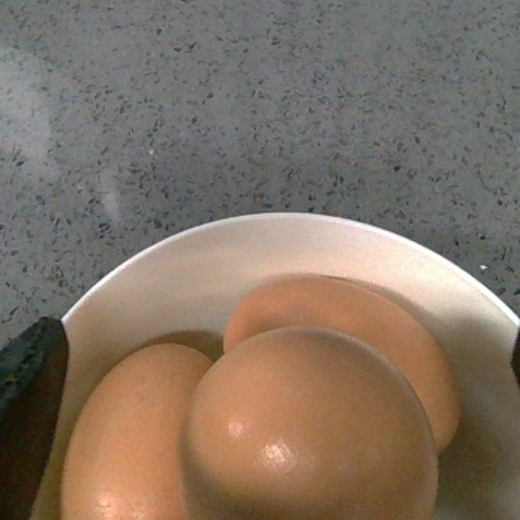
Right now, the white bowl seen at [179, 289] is 46 millimetres from the gripper tips.
